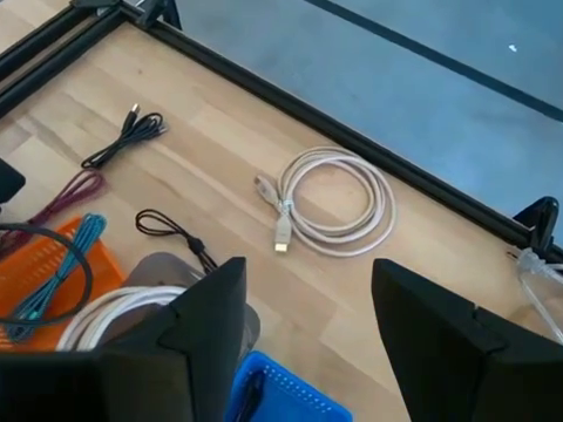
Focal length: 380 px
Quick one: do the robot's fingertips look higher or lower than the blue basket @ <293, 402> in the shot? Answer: higher
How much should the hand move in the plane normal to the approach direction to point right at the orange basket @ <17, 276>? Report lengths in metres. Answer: 0.297 m to the left, then 0.159 m down
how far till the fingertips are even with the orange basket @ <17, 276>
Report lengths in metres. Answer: around 0.266 m
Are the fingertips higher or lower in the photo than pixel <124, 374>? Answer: higher
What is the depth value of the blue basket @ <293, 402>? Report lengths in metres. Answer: around 0.402 m
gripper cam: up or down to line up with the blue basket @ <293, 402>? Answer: down
